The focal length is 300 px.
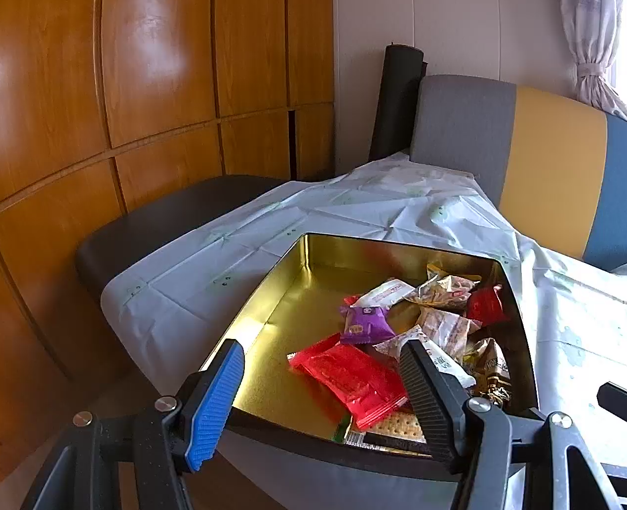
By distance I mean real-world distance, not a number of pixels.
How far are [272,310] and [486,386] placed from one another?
0.811ft

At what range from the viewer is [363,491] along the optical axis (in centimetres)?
18.3

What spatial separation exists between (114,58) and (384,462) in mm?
917

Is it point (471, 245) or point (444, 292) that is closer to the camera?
point (444, 292)

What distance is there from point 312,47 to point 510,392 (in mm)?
1448

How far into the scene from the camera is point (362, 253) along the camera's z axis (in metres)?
0.411

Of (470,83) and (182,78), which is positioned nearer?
(182,78)

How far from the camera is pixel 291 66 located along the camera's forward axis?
109.4cm

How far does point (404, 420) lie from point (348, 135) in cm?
151.1

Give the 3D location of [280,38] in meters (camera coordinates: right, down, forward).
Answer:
(-0.135, -0.859, 0.980)

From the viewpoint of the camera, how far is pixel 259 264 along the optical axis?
0.454m

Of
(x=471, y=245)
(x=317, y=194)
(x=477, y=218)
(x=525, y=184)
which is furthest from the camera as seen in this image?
(x=525, y=184)

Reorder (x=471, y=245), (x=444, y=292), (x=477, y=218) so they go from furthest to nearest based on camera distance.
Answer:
(x=477, y=218) → (x=471, y=245) → (x=444, y=292)

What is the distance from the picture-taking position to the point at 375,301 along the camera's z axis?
346 millimetres

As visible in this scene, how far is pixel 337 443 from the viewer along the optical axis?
0.167m

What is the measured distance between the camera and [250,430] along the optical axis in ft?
0.672

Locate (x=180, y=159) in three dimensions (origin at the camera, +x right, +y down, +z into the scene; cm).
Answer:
(-40.3, -29.0, 82.9)

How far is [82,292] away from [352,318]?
0.742 meters

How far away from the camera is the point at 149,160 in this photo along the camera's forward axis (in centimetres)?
73.6

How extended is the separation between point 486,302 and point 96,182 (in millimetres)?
843

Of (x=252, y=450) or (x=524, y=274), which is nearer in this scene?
(x=252, y=450)

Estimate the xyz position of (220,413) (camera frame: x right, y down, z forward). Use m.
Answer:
(-0.031, 0.052, 0.088)

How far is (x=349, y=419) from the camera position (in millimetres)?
216
